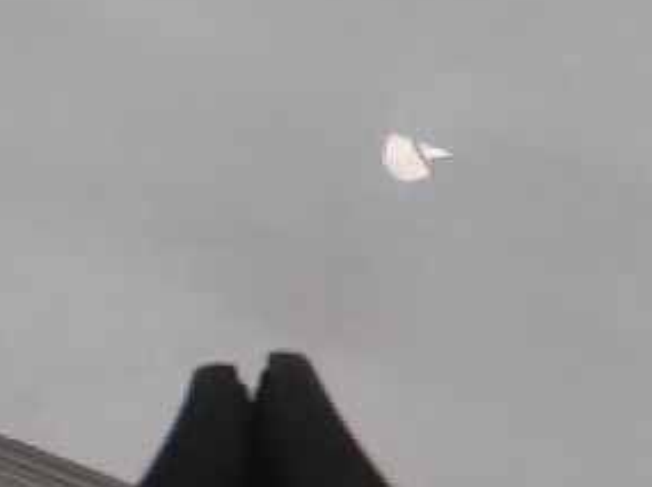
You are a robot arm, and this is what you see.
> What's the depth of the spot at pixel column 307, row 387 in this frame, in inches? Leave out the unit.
4.3
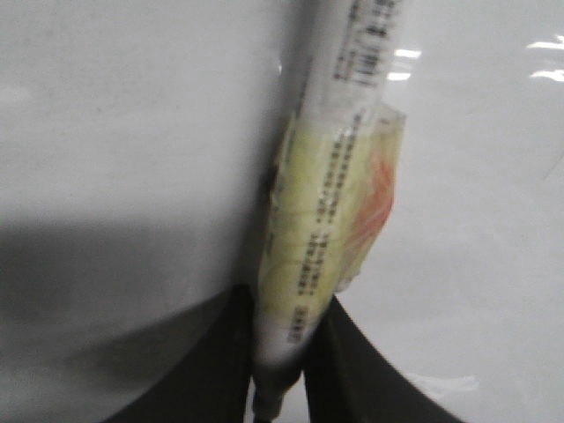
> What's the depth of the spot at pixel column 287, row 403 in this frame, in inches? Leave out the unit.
5.1
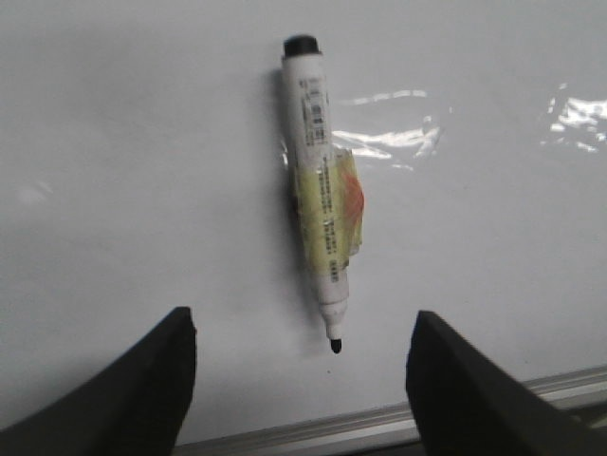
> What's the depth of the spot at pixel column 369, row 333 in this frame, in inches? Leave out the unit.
8.8
